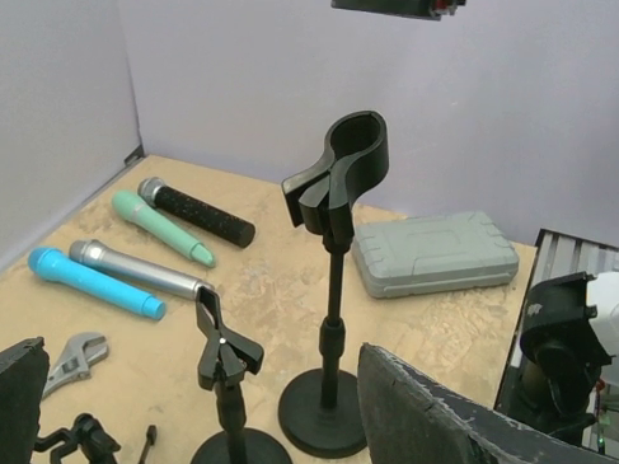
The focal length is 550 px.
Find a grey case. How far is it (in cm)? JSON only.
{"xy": [435, 253], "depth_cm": 72.2}
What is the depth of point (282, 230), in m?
0.860
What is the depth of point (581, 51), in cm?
64.0
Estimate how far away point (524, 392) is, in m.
0.572
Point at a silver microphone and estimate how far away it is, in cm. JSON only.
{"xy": [90, 253], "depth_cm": 80.0}
